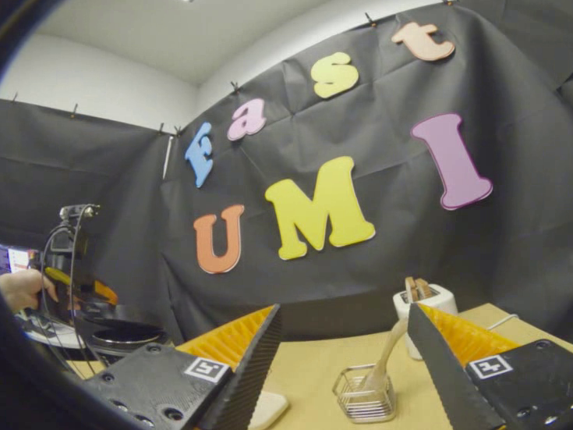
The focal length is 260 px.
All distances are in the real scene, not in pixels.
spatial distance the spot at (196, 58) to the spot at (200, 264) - 2.585 meters
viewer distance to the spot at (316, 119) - 0.913 meters
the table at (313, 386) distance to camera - 0.454 meters
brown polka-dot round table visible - false
